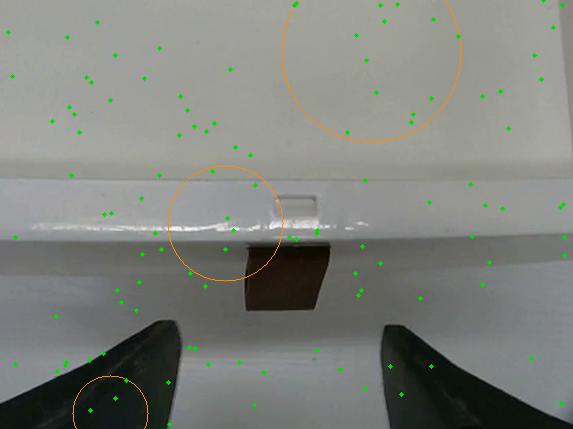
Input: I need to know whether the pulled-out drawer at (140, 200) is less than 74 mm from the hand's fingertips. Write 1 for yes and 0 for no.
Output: 1
